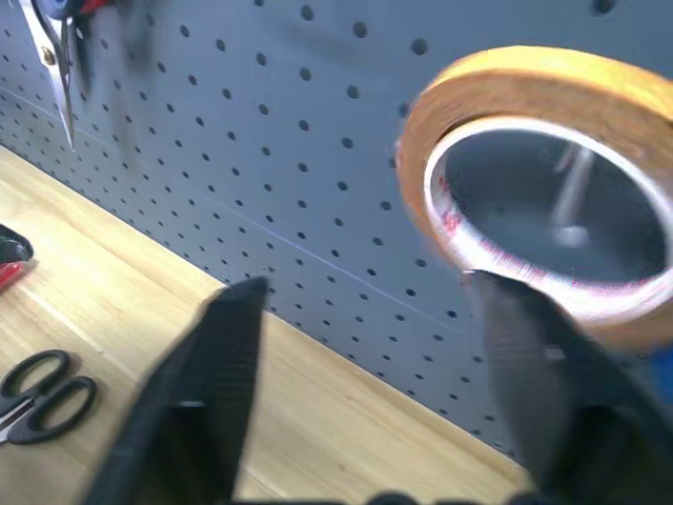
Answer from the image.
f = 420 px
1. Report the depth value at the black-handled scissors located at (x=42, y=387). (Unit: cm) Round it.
Maybe 29 centimetres.
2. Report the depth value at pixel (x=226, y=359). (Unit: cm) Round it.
Somewhere near 7 centimetres.
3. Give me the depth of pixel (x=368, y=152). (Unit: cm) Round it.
19 centimetres, roughly.
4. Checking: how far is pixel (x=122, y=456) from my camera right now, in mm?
Close to 61 millimetres.
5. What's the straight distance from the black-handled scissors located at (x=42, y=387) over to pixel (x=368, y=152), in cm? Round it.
Looks like 28 centimetres.
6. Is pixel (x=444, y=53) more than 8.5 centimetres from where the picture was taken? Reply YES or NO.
YES
